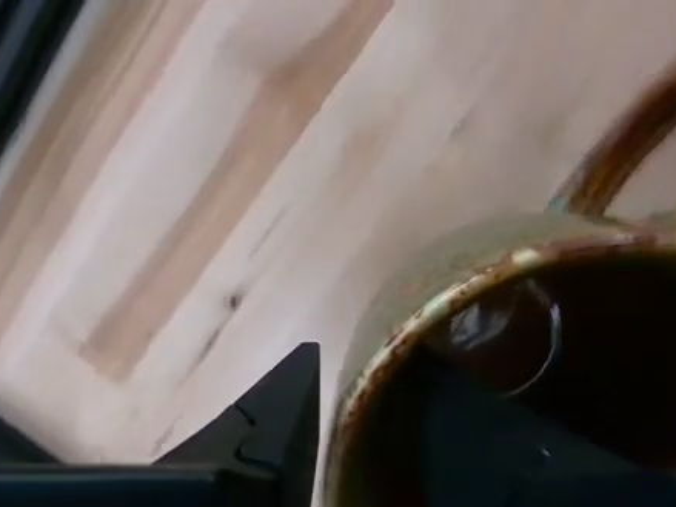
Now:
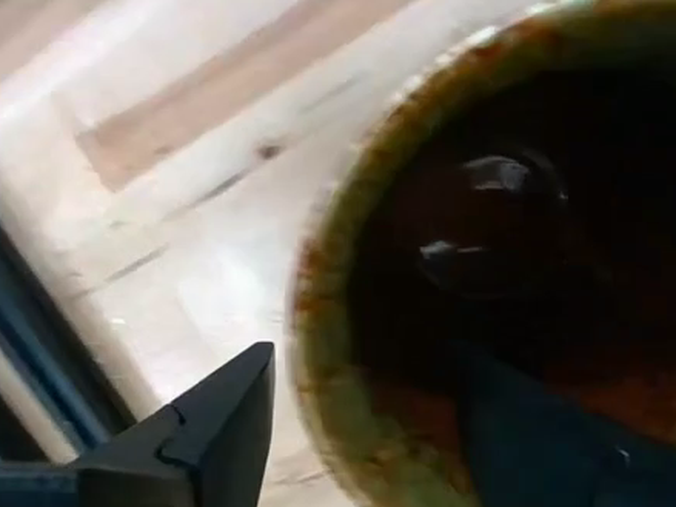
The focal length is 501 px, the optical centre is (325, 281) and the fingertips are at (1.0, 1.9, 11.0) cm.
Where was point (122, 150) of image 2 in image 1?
[117, 346]
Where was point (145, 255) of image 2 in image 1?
[164, 431]
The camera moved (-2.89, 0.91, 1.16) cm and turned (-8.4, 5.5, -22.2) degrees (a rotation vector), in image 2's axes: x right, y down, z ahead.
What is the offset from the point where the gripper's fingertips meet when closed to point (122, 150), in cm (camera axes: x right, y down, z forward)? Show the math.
In image 1: (117, 346)
Lens distortion: small
Corrected for the turn = (117, 346) rotated by (8.4, -5.5, 22.2) degrees = (63, 178)
Disparity in x = 63 - 122 = -59 px
Pixels from centre = 63 - 325 = -262 px
Depth = (focal length · move right - pixels from centre · move ahead) / disparity = (501 · (-2.89) - (-262) · 1.16) / (-59) = (-1447.89 - (-303.92)) / (-59) = -1143.97 / (-59) = 19.4 cm
Right of the camera = (x - centre x) · depth / focal length = (122 - 325) · 19.4 / 501 = -7.9 cm
Down from the camera = (y - centre y) · depth / focal length = (150 - 281) · 19.4 / 501 = -5.1 cm
From the fingertips = (right, down, depth) - fingertips = (-7.9, -5.1, 19.4) - (1.0, 1.9, 11.0) = (-8.9, -7.0, 8.4) cm
Is that point where the fingertips would close? no
